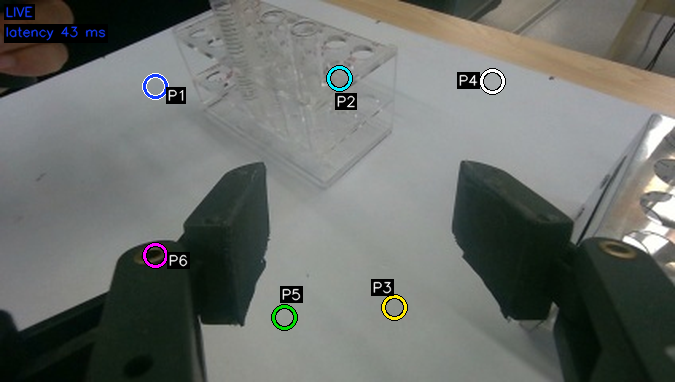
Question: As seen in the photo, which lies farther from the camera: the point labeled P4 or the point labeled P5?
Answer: the point labeled P4

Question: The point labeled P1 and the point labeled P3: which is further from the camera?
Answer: the point labeled P1

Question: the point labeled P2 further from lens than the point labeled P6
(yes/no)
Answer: yes

